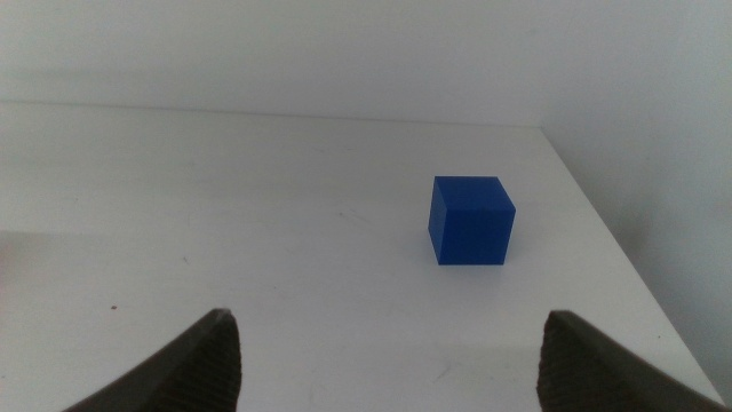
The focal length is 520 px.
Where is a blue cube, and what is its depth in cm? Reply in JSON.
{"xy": [474, 211], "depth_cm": 37.6}
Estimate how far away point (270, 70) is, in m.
0.629
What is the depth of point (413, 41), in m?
0.606
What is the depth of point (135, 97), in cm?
65.0
